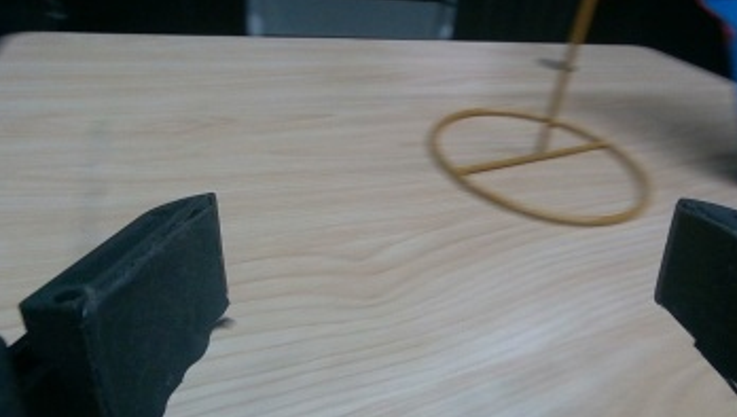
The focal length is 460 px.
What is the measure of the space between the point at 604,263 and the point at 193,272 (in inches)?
8.96

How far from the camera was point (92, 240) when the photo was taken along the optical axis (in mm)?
220

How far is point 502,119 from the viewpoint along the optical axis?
38.8 centimetres

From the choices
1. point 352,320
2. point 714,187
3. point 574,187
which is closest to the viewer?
point 352,320

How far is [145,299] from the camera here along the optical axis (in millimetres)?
67

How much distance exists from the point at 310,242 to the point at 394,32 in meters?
1.791

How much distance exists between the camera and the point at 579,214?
27.7 centimetres

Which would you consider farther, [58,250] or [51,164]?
[51,164]

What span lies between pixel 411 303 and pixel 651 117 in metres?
0.375

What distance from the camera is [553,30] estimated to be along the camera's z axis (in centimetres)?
247.5

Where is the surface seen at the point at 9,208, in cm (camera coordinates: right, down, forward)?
(-17.3, 0.0, 23.2)

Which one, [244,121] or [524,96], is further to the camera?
[524,96]

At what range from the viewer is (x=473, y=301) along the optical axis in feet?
0.689

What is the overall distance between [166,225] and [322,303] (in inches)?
5.18

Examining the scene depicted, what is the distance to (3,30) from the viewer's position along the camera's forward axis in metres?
1.128

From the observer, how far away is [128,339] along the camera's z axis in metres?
0.064

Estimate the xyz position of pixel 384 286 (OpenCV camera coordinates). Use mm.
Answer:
(8, 36, 212)

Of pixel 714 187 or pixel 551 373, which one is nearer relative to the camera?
pixel 551 373

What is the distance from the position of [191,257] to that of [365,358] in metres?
0.116

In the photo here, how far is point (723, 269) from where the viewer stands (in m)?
0.074

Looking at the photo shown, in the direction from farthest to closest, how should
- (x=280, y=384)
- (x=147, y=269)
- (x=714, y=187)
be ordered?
(x=714, y=187)
(x=280, y=384)
(x=147, y=269)

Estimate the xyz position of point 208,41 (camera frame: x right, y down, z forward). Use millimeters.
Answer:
(-159, -167, 466)

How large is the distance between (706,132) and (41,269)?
1.726ft
